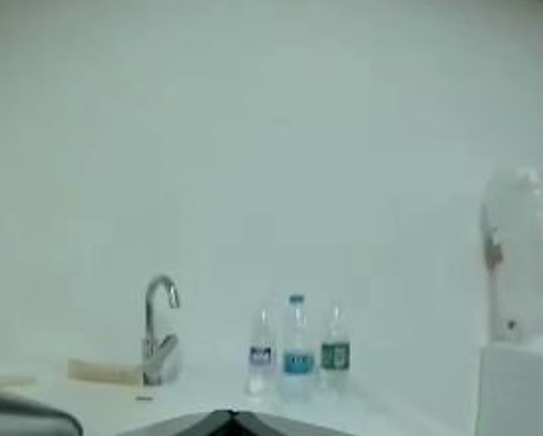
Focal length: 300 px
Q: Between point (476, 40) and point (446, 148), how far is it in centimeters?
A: About 67.5 centimeters.
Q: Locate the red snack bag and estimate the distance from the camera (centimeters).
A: Not in the image.
